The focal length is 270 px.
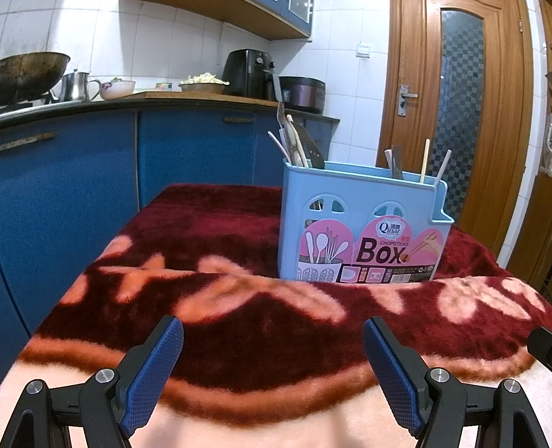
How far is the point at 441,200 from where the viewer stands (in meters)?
0.287

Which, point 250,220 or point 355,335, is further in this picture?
point 250,220

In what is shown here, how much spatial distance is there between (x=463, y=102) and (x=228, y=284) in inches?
60.80

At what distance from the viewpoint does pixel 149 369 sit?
7.4cm

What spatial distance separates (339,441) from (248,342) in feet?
0.302

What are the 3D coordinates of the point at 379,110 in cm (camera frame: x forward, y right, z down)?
(137.9, 57.8, -65.1)

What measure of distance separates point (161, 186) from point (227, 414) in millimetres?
634

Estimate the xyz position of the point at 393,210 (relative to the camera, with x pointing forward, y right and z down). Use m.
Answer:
(0.238, 0.109, -0.014)

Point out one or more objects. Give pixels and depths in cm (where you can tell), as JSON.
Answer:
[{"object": "wok", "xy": [15, 74]}, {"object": "dark counter", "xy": [104, 103], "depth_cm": 43.9}]

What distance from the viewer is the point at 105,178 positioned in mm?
514

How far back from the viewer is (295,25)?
4.086 ft

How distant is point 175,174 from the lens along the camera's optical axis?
0.692 meters

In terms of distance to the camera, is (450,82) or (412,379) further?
(450,82)

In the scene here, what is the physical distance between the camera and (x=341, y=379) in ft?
0.497

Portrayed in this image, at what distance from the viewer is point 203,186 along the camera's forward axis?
0.536m

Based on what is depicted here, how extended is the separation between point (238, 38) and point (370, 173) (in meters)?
1.500

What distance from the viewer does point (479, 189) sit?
119.6 centimetres
